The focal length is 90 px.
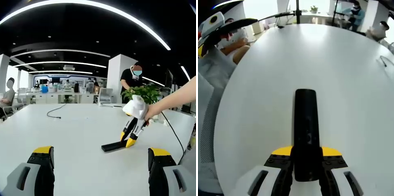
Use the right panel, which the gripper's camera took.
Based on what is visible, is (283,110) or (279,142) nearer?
(279,142)

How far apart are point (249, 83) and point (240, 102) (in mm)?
52

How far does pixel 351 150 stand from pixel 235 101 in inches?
10.17

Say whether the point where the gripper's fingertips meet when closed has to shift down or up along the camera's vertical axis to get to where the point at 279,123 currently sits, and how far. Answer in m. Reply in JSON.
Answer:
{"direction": "up", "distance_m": 0.025}

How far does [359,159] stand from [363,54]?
367mm

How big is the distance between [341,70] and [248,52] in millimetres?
357

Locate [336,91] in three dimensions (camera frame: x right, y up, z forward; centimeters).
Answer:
(8.0, 1.5, 15.9)

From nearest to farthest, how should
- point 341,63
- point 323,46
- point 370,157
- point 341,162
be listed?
point 341,162 < point 370,157 < point 341,63 < point 323,46

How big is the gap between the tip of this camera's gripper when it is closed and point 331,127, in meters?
0.037

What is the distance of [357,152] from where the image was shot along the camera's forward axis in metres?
0.097

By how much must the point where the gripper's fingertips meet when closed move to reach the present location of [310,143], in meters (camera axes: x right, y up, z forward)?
(-0.007, 0.006, -0.019)

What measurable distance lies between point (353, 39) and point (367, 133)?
0.490m

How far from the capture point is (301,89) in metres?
0.152

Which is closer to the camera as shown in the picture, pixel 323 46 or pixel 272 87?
pixel 272 87

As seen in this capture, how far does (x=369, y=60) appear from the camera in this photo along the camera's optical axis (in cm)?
22.1

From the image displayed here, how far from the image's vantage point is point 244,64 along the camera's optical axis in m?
0.241

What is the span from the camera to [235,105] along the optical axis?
16.5cm

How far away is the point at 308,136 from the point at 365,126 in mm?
116

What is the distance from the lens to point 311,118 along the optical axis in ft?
0.391

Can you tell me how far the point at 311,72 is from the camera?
18.8 cm

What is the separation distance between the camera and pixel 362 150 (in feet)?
0.315

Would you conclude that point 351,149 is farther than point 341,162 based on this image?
Yes

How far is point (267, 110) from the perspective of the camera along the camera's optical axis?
15.2cm

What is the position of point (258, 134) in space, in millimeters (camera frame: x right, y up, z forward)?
(-67, -61, 131)

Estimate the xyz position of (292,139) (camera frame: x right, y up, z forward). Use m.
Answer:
(-0.006, -0.065, 0.123)

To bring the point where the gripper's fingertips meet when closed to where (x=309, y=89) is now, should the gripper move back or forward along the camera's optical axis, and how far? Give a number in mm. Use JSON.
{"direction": "forward", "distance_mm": 30}

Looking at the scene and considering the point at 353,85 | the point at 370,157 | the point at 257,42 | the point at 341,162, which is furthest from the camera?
the point at 257,42
